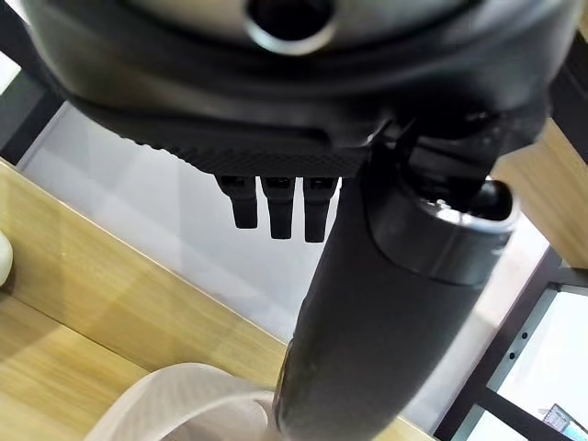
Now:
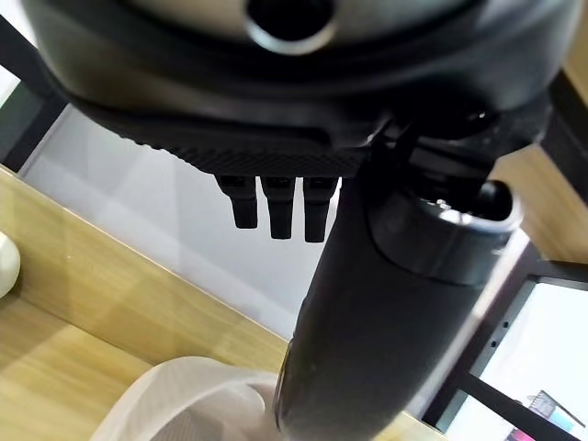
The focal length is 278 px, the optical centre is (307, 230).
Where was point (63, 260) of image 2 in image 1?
[58, 257]
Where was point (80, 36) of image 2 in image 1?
on the gripper
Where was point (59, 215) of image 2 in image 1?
[55, 209]
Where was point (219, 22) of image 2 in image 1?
on the gripper
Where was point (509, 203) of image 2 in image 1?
on the gripper
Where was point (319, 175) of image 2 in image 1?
on the gripper
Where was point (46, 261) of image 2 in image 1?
[40, 258]
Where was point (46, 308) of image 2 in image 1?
[39, 307]
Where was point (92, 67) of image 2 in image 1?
on the gripper
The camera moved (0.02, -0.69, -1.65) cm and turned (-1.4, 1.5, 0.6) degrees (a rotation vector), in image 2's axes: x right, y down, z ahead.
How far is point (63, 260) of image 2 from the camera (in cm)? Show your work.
Match in image 1: (58, 257)
Lens distortion: small
With the camera's turn undone = (58, 257) rotated by (1.4, -1.5, -0.6) degrees = (45, 253)
Parallax in x = 45 - 63 = -18 px
Pixels from centre = 45 - 307 = -262 px
Depth = (focal length * move right - pixels from centre * move ahead) / parallax = (278 * 0.02 - (-262) * (-1.65)) / (-18) = (5.56 - 432.3) / (-18) = -426.74 / (-18) = 23.7 cm
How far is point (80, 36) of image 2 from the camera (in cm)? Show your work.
Match in image 1: it moves with the camera, so can't triangulate
Estimated depth ~ 4.1 cm
